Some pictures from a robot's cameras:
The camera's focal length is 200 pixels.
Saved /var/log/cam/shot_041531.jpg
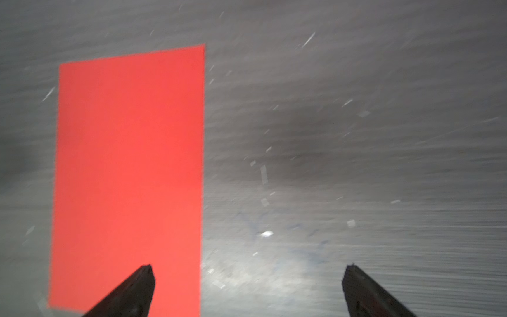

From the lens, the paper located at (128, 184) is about 23.4 cm away.
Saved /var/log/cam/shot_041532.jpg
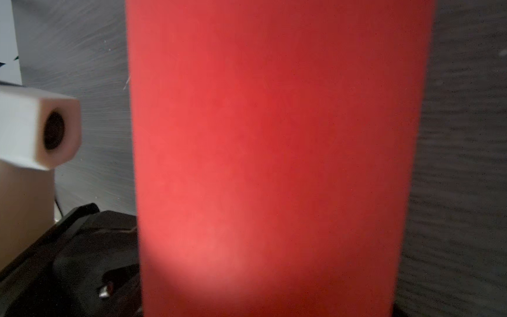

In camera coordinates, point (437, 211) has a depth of 7.3 cm.
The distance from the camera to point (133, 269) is 10.7 cm.
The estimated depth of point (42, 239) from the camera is 10.7 cm.
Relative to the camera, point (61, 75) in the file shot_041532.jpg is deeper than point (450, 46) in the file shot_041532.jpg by 19.6 cm.
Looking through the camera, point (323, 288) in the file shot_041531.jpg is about 18.4 cm away.
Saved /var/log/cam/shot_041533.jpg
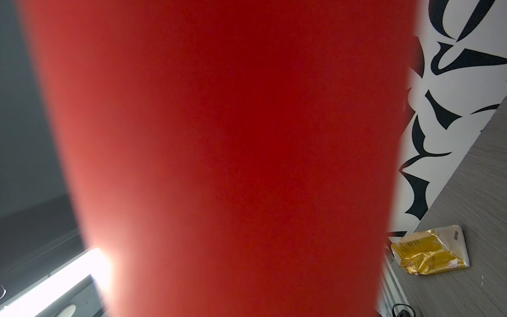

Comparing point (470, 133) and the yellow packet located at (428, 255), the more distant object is point (470, 133).
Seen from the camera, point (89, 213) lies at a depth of 8.4 cm.
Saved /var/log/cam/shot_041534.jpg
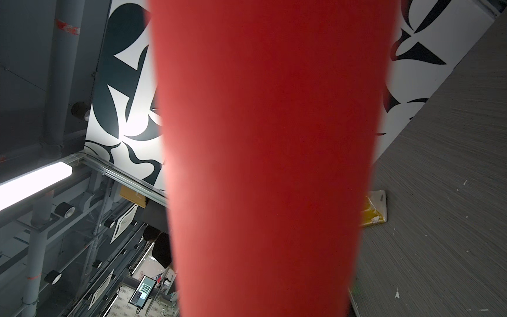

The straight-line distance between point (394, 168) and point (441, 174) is 12.9 cm.
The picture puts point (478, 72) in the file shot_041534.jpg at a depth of 46.8 cm.
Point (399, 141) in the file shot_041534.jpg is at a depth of 59.1 cm.
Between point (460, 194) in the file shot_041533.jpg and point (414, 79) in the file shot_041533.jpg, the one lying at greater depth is point (414, 79) in the file shot_041533.jpg.
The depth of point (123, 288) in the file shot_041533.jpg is 8.1 cm.
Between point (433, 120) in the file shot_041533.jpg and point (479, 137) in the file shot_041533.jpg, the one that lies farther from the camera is point (433, 120) in the file shot_041533.jpg.
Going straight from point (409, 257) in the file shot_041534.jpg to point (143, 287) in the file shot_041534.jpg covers 51.9 cm.
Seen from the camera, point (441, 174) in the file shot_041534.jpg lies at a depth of 43.4 cm.
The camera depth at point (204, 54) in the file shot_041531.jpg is 22.2 cm.
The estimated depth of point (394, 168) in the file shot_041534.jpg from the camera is 56.2 cm.
